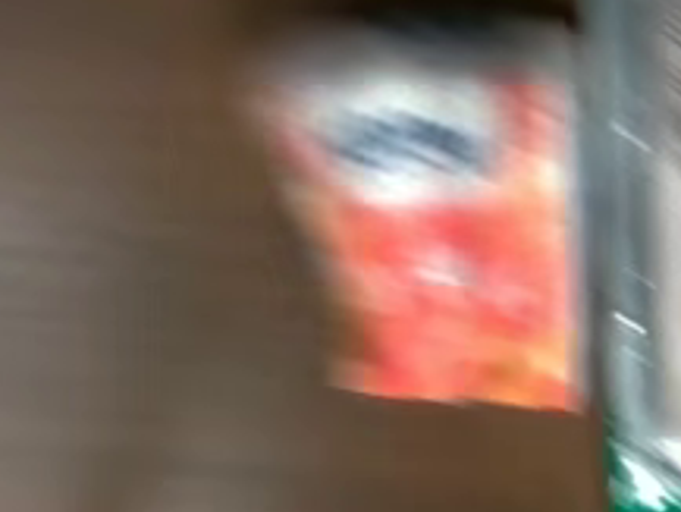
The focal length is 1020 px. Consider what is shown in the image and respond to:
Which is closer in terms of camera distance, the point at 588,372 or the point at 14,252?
the point at 588,372

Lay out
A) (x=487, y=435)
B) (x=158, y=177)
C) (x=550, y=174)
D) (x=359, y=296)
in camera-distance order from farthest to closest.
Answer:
(x=487, y=435) → (x=158, y=177) → (x=359, y=296) → (x=550, y=174)

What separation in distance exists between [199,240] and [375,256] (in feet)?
0.19

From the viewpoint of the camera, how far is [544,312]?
0.617ft

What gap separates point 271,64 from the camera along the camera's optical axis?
0.662ft

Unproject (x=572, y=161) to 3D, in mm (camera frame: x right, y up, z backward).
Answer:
(40, 16, -170)

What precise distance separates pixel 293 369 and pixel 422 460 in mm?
42

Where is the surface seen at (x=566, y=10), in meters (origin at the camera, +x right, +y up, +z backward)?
(0.040, 0.044, -0.177)

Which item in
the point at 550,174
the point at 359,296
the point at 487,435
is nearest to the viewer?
the point at 550,174

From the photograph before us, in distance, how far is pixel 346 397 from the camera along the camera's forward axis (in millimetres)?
257

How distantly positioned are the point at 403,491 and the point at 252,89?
0.12 meters

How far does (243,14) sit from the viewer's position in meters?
0.20

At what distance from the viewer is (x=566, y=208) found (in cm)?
17.4

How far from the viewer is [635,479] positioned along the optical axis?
245mm

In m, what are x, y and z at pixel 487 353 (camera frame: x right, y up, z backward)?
(0.029, -0.019, -0.198)

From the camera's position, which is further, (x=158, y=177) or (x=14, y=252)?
(x=14, y=252)

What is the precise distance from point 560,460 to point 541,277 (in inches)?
3.39

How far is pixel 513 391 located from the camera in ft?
0.67

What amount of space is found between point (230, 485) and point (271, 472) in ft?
0.05

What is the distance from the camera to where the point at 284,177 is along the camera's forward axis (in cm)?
21.9

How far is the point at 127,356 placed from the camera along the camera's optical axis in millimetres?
269

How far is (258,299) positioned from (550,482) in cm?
8.8

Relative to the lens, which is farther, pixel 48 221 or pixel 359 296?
pixel 48 221
